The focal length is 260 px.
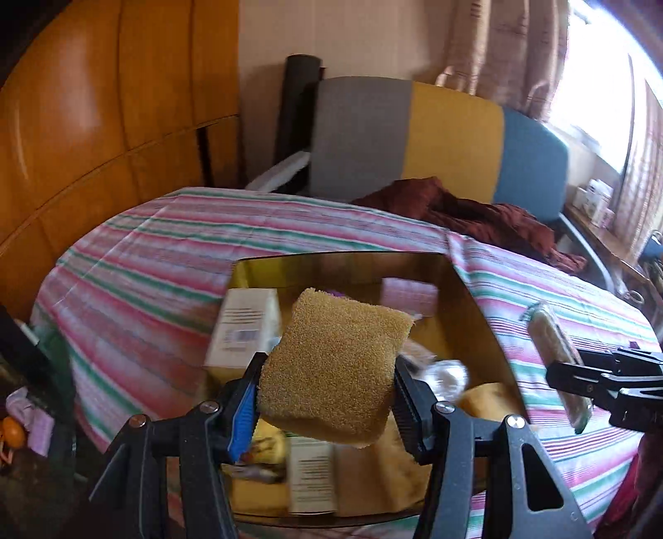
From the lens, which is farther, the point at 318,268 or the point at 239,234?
the point at 239,234

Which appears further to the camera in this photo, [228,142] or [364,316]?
[228,142]

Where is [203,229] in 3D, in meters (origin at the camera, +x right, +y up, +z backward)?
(-0.245, 0.122, -0.460)

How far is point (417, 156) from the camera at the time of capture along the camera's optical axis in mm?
821

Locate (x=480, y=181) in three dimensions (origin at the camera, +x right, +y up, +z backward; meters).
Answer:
(0.596, 0.419, -0.786)

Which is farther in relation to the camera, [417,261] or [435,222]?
[435,222]

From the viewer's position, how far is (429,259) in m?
0.318

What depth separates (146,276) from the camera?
1.171 feet

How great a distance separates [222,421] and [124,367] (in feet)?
0.911

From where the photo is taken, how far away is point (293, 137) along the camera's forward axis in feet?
3.161

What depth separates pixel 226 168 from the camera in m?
1.127

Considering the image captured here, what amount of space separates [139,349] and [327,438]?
0.955ft

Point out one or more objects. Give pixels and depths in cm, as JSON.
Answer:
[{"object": "sponge", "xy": [334, 367], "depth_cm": 10.0}, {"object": "gold box", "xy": [464, 315], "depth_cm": 26.9}, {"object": "white carton", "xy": [245, 328], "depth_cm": 22.3}]

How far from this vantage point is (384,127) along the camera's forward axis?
80.3cm

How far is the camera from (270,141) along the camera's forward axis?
3.917ft

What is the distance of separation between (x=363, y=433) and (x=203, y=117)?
1264 millimetres

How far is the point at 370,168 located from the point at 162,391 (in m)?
0.963

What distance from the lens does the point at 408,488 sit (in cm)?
12.2
